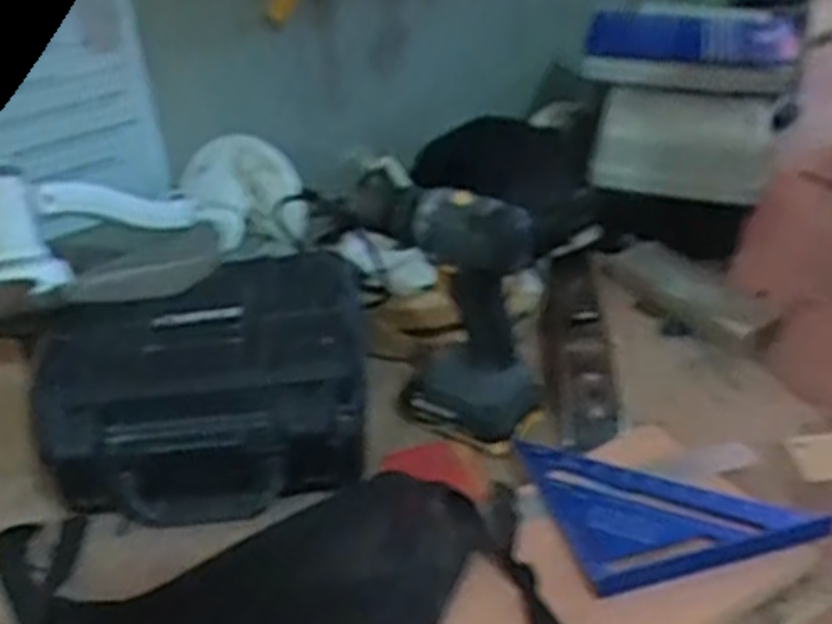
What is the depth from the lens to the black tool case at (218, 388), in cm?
82.3
